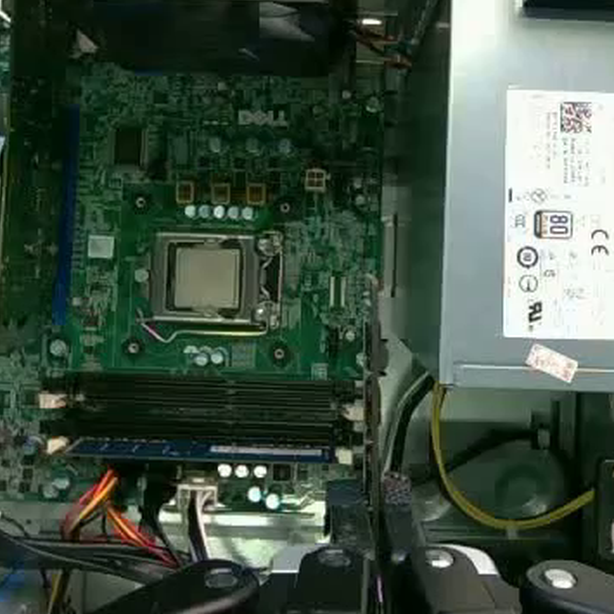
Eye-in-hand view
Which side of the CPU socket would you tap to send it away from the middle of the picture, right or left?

Right.

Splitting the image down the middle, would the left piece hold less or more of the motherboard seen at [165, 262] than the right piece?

More.

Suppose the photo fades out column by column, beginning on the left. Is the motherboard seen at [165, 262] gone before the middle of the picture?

Yes.

